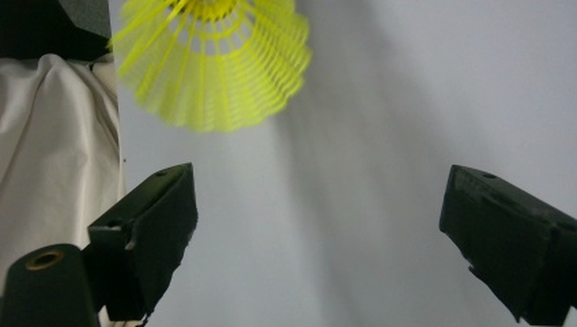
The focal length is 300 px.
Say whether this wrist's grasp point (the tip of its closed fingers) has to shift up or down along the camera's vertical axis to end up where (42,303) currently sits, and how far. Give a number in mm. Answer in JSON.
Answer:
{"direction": "down", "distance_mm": 17}

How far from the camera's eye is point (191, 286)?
19.7cm

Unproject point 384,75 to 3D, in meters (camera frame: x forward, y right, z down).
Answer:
(0.221, 0.072, -0.065)

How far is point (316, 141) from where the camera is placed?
21.3 centimetres

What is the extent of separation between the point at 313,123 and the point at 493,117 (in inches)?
4.92

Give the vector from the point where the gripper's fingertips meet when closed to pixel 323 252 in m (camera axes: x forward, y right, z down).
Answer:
(0.081, 0.014, 0.052)

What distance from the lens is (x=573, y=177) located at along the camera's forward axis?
7.47 inches

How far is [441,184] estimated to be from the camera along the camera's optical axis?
7.75 inches

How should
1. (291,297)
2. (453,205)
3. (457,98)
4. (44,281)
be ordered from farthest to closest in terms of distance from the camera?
(457,98) → (291,297) → (453,205) → (44,281)

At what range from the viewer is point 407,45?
225 millimetres

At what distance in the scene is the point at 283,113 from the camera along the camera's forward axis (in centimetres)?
22.1

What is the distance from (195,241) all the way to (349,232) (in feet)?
0.345

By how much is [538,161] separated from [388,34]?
0.136m

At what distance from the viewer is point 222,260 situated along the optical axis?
0.199m

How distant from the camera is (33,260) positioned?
61 millimetres

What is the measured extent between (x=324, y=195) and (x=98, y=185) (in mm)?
191

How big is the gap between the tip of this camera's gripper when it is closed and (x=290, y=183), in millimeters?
96

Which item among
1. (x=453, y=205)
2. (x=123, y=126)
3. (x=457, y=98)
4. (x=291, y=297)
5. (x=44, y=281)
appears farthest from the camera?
(x=123, y=126)

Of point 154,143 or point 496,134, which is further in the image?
point 154,143

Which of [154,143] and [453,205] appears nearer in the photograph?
[453,205]

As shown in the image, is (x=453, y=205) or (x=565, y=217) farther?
(x=453, y=205)

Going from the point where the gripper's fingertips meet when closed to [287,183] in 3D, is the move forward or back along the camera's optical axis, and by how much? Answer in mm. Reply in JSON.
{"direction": "forward", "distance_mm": 95}

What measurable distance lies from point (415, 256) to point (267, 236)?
0.096 m

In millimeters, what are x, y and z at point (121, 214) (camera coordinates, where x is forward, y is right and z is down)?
(66, -37, 12)

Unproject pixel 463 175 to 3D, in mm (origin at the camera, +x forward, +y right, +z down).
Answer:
(84, 50, 3)

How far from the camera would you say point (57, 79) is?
0.911ft

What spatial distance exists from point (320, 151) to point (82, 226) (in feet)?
0.653
